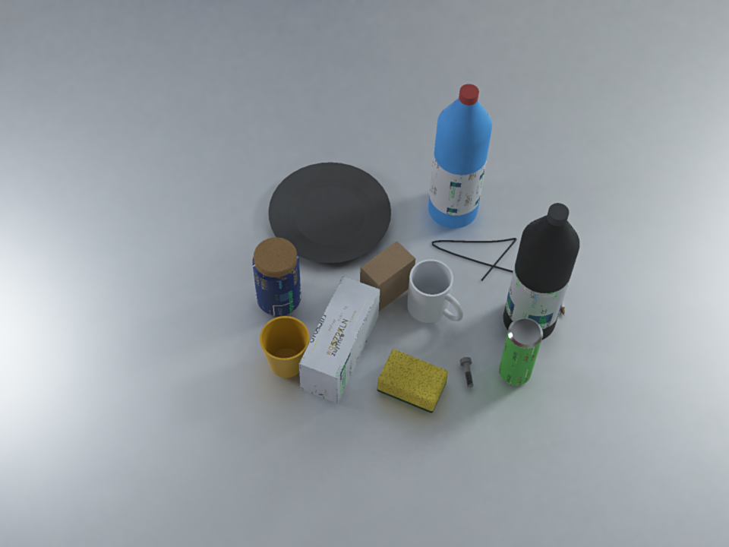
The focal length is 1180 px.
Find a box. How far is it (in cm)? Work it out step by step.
Position in the image: (339, 339)
Endpoints: (313, 393), (364, 284)
Size in the image = sqrt((364 - 313)**2 + (393 - 284)**2) = 120 px
Actual size ~ 19.2 cm
Depth = focal length * actual size / size in the image = 1180 * 19.2 / 120 = 188.8 cm
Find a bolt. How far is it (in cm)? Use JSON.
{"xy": [468, 373], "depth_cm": 188.6}
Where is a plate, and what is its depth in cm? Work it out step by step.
Position in the image: (330, 212)
Endpoints: (269, 212), (390, 212)
Size in the image = 390 - 269 = 121 px
Actual size ~ 21.1 cm
Depth = focal length * actual size / size in the image = 1180 * 21.1 / 121 = 205.8 cm
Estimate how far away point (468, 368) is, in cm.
189.1
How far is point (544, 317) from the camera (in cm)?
186.9
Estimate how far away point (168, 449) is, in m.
1.822
